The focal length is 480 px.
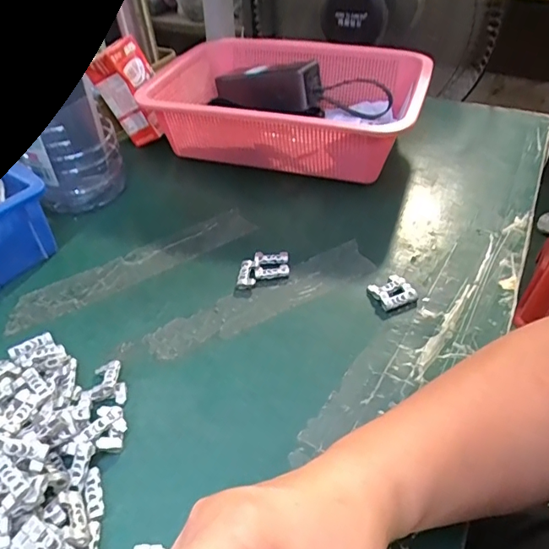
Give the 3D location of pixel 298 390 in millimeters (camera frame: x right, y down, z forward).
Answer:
(17, 80, 331)

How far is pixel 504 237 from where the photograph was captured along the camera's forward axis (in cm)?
44.8

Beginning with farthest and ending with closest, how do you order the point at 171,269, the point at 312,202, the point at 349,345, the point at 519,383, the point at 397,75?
the point at 397,75 > the point at 312,202 > the point at 171,269 > the point at 349,345 > the point at 519,383

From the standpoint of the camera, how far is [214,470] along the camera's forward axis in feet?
0.956

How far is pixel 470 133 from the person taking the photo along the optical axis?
59.5 cm

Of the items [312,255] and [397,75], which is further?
[397,75]

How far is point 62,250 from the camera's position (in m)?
0.454

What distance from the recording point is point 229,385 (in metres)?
0.335

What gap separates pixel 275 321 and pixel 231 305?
41 mm

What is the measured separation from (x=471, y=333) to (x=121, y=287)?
28.6 centimetres

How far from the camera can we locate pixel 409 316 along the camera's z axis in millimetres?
378

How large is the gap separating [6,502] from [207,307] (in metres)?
0.188

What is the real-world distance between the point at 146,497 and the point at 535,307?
133.9 centimetres

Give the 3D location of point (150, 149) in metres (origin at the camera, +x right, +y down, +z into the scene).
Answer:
(-0.151, -0.152, 0.587)

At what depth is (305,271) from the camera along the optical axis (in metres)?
0.417

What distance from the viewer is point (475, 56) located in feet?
2.119

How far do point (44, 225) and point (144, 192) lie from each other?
0.420 feet

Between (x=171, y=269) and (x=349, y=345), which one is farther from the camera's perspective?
(x=171, y=269)

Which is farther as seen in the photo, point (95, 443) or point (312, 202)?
point (312, 202)

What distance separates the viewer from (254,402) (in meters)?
0.325

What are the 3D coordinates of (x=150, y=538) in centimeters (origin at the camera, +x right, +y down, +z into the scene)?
(-6.8, 14.4, 26.2)

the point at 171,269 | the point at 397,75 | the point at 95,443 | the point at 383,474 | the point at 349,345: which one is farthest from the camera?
the point at 397,75

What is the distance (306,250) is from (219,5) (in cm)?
36.5
